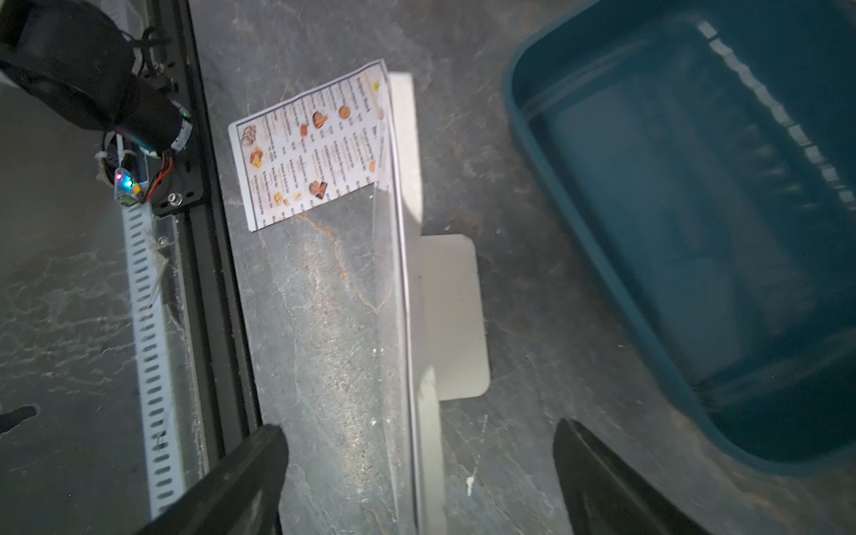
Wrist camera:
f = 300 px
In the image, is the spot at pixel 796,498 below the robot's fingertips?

yes

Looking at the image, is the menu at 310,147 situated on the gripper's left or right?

left

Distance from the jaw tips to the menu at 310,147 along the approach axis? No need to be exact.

about 32 centimeters

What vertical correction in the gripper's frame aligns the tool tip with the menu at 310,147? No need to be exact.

5 centimeters up

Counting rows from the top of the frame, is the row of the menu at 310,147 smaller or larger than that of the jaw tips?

smaller

